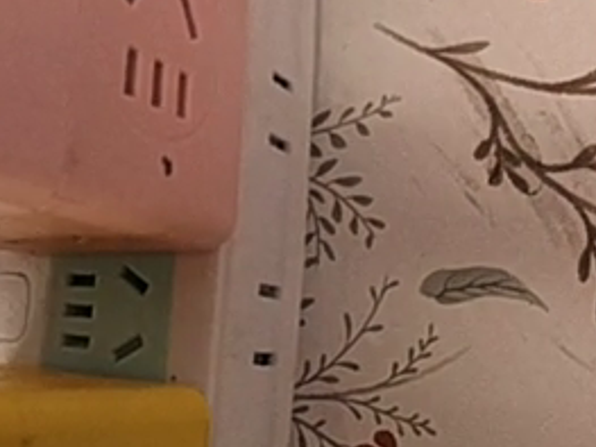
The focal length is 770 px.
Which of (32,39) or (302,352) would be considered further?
(302,352)

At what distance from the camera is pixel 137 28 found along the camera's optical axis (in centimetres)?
11.4

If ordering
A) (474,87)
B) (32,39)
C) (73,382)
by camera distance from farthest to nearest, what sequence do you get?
(474,87) → (73,382) → (32,39)

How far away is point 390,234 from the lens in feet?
0.510

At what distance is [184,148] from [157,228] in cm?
1.4

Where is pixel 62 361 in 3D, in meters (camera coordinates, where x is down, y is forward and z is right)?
(0.028, 0.151, -0.048)

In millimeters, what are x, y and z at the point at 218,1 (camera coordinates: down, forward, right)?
(-40, 134, -13)

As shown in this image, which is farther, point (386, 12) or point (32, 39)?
point (386, 12)

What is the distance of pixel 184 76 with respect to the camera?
124mm

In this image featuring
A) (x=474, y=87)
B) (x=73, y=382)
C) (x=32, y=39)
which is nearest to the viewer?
(x=32, y=39)

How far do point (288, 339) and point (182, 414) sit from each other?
36mm

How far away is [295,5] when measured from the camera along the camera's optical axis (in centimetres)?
16.0

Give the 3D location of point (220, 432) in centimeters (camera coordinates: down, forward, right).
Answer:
(3.7, 13.3, -1.3)

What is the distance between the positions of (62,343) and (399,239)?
72 mm

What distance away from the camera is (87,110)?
104 mm

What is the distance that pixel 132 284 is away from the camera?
14.6 cm

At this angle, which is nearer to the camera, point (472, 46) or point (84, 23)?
point (84, 23)

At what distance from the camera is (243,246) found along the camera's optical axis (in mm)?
140

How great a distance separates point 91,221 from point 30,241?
0.121 feet

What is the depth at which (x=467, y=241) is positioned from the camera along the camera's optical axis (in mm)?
147

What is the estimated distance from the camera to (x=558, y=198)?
5.51 inches

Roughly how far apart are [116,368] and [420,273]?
0.062 m

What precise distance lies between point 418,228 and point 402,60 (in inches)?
1.41
